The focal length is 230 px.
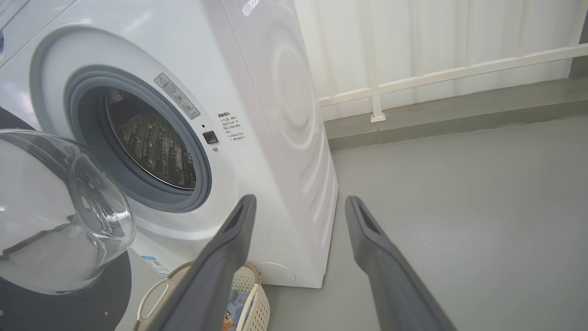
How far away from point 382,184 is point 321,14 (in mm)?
809

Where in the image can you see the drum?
(156, 142)

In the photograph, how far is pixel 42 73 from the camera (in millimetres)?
407

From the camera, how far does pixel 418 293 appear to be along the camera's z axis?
62 mm

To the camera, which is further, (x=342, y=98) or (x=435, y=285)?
(x=342, y=98)

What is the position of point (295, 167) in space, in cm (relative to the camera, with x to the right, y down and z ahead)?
(0.4, -3.5, 48.3)

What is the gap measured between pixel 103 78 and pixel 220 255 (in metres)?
0.475

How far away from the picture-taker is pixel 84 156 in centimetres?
41.2

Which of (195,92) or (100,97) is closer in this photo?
(195,92)

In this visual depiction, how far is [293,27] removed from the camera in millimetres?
556

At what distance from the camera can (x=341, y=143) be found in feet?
3.889

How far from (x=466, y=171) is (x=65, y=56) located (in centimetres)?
110.8

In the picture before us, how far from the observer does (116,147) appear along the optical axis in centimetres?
57.1

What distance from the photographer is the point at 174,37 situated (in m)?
0.292

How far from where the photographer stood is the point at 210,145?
1.340 ft

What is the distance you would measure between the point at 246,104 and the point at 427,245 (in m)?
0.589

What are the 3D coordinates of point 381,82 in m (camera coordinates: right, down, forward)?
(0.437, -0.501, 1.110)

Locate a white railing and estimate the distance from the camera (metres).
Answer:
(413, 78), 1.057 metres

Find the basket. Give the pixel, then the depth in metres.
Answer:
(252, 294), 0.472 metres

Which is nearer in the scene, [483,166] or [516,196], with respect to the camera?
[516,196]
